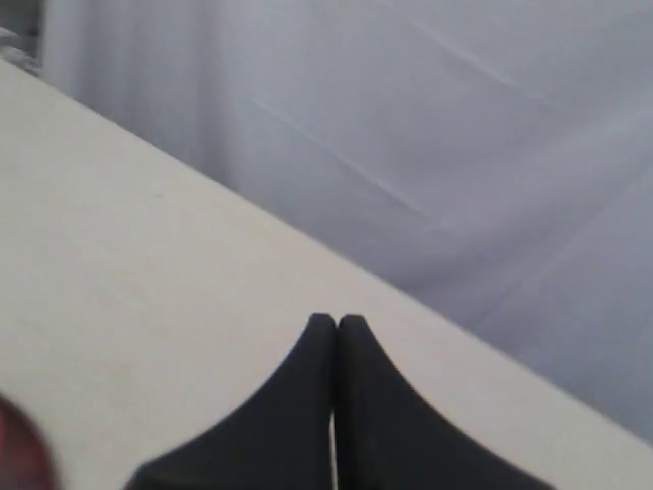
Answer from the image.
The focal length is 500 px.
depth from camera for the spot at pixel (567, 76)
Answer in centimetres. The camera is 76.4 centimetres from the spot at pixel (567, 76).
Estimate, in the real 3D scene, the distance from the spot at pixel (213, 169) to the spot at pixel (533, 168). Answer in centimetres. Around 63.2 centimetres.
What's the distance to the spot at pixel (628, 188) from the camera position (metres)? 0.798 metres or so.
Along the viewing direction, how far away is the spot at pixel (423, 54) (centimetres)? 82.4 centimetres from the camera.
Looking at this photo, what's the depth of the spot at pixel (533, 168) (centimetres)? It's 84.6 centimetres away.
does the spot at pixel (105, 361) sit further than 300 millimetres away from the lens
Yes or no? Yes.
